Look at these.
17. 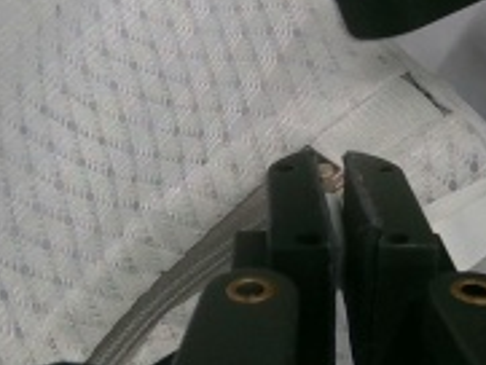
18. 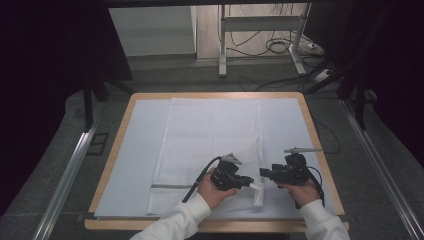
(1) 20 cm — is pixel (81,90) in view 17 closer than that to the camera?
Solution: Yes
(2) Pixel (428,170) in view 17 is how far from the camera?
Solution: 14 cm
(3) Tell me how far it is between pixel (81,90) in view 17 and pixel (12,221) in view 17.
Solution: 4 cm
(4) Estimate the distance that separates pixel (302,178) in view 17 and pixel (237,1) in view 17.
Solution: 9 cm
